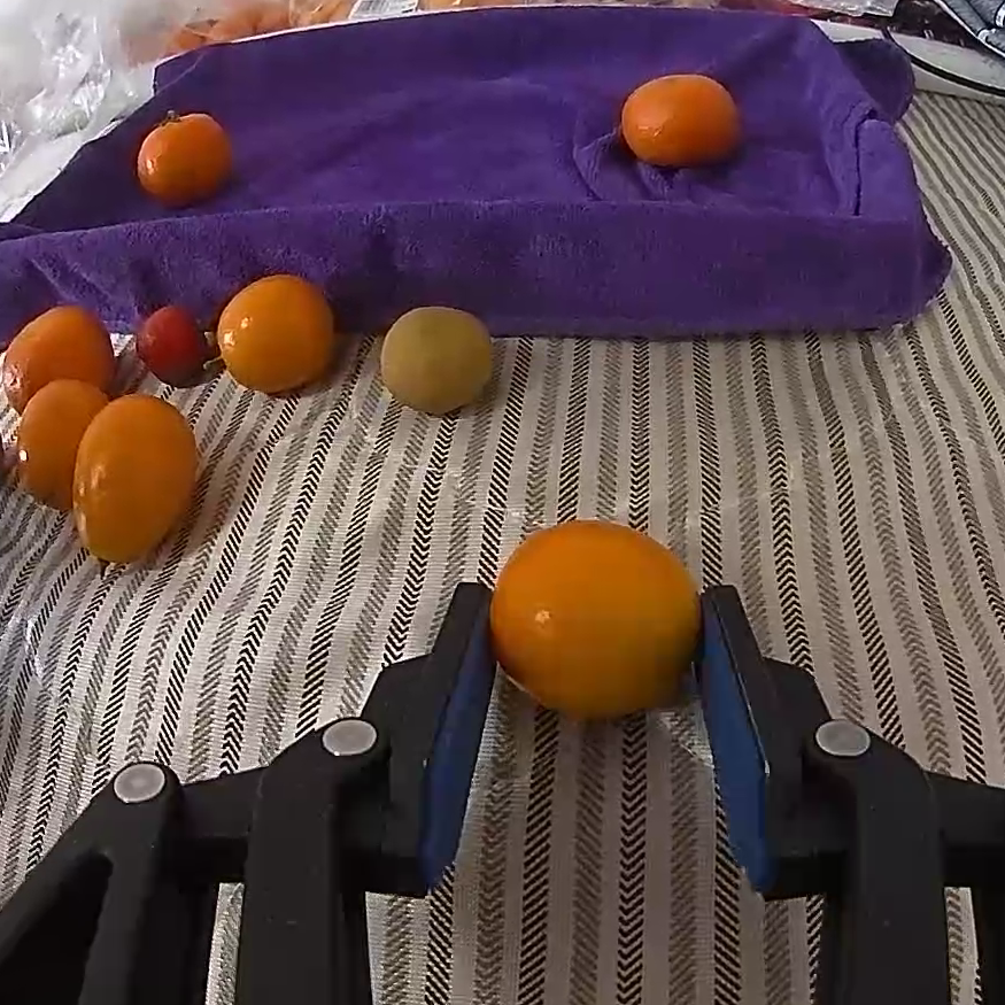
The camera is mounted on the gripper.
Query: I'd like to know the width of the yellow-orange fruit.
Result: 33 millimeters
